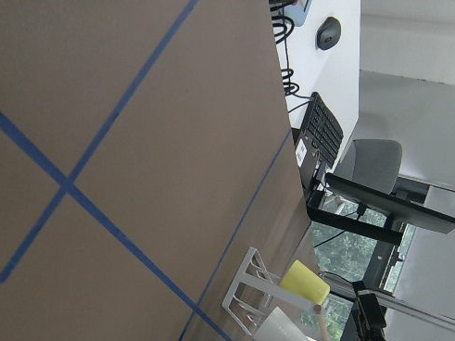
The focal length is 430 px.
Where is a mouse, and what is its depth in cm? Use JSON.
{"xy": [330, 31], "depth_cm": 111.5}
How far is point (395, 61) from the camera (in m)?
2.29
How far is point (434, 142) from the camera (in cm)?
254.8
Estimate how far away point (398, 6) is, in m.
2.36
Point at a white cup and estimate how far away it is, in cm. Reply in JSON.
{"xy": [278, 334], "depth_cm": 77.7}
